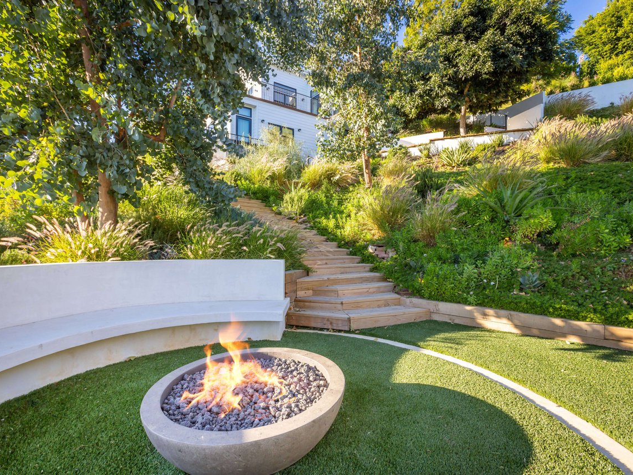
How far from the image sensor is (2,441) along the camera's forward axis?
181 centimetres

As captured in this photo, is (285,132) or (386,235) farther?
(285,132)

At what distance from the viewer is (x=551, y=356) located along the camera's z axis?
9.94 feet

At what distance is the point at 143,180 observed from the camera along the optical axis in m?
4.00

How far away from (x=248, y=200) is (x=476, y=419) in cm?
733

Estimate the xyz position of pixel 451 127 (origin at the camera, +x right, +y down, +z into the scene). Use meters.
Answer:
(7.34, -5.96, 16.17)

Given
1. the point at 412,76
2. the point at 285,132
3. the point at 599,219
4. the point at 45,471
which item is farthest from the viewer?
the point at 285,132

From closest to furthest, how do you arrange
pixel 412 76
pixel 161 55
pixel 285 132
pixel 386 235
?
pixel 161 55
pixel 386 235
pixel 412 76
pixel 285 132

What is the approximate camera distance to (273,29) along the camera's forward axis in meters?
4.49

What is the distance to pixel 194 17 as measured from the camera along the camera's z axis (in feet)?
7.93

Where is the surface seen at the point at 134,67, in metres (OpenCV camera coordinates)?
(-2.04, -1.91, 3.40)

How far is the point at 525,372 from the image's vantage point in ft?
8.84

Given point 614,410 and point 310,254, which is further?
point 310,254

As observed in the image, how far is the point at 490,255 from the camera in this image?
4476 millimetres

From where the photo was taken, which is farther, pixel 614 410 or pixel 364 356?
pixel 364 356

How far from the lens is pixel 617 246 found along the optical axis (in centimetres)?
396

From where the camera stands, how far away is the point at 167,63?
3.16 metres

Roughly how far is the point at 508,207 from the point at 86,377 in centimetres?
598

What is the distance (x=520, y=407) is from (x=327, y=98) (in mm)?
7317

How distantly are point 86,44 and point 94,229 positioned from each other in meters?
1.97

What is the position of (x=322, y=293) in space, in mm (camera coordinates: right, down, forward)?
(93, 891, 4757)

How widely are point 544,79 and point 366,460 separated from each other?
21.0m

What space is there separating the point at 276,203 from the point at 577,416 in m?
7.17
